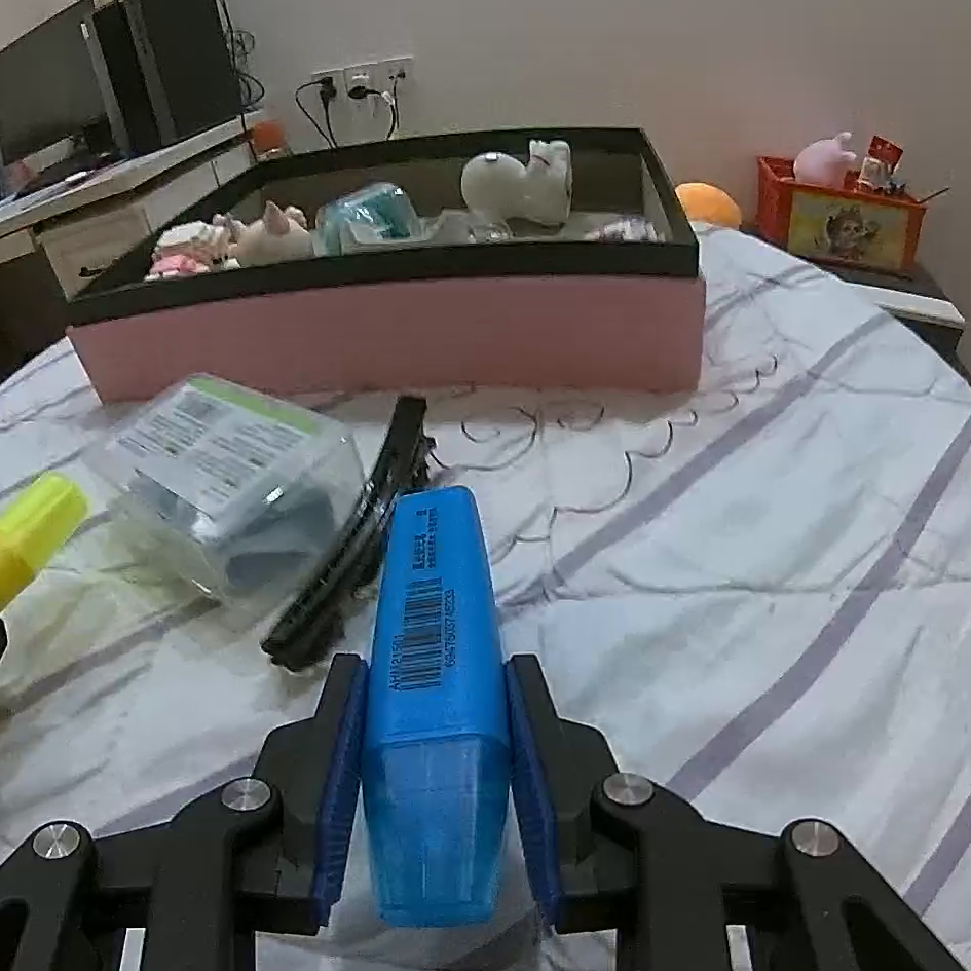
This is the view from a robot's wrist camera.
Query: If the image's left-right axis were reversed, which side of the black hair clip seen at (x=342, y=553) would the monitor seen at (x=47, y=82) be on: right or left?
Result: right
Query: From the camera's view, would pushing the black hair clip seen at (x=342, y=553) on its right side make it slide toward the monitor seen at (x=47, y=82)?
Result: yes
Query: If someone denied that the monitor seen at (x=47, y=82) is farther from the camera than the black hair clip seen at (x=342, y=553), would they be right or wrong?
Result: wrong
